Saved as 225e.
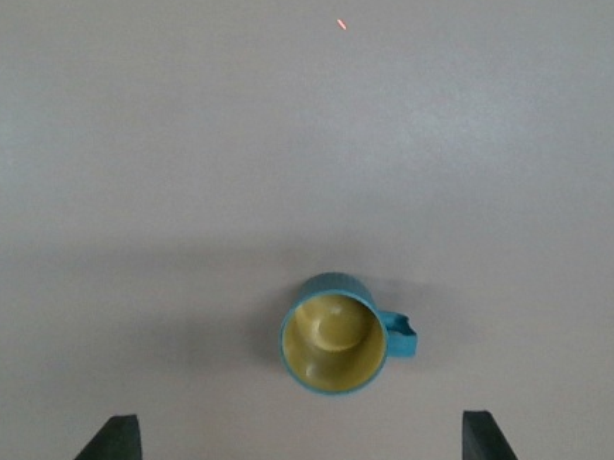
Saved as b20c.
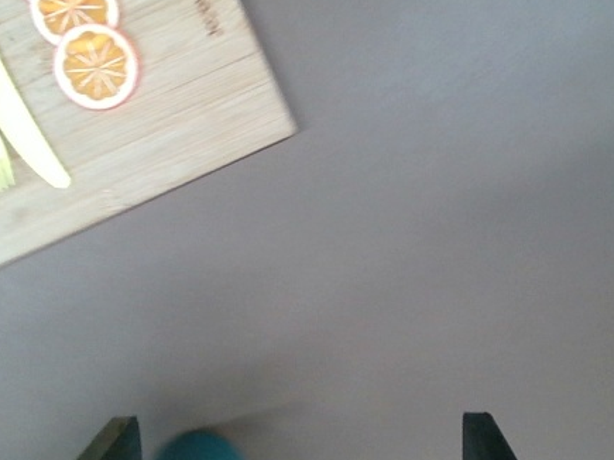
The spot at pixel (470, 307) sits 43.0 cm from the camera.
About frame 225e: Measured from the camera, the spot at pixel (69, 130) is 51.1 cm away.
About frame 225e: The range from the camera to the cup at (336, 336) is 50.7 cm.
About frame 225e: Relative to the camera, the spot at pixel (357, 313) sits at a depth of 50.3 cm.
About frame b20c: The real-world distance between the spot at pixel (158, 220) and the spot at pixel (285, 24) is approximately 17.5 cm.
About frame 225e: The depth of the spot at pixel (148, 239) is 51.6 cm.
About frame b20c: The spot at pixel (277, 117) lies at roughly 39.5 cm from the camera.
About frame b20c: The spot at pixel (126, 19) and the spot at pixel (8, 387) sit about 29.2 cm from each other.
